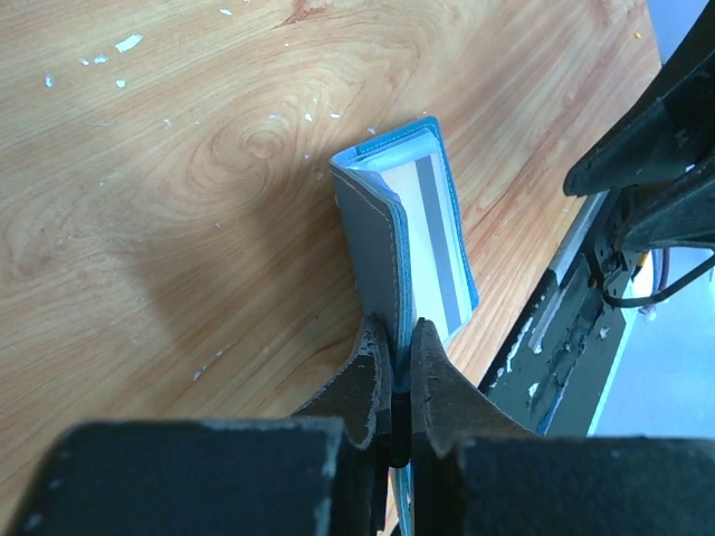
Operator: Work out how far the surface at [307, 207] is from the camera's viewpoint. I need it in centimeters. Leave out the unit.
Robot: 19.4
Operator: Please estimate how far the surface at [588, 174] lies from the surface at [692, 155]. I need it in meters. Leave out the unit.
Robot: 0.057
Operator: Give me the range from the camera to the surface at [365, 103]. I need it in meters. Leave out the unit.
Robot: 0.217
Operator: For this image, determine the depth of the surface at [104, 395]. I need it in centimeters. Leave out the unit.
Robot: 14.3
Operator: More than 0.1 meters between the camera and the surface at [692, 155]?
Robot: Yes.
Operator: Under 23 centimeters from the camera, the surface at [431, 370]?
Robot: Yes.
